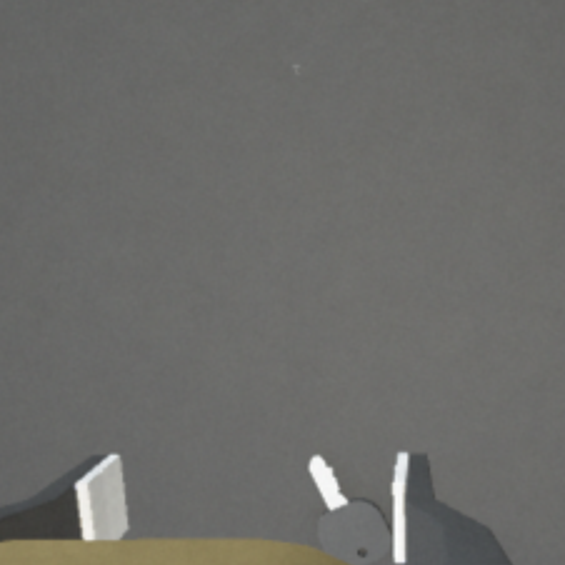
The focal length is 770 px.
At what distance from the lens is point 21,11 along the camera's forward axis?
0.286m

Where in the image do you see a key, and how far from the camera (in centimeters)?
(348, 521), 28.4 centimeters

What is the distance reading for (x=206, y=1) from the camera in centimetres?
27.3

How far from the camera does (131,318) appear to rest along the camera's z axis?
0.294 meters

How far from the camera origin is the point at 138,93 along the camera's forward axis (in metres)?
0.282

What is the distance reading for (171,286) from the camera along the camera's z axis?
0.289 meters

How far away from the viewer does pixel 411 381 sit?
10.85 inches

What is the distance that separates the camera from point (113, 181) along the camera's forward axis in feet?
0.945

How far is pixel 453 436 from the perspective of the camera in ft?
0.902
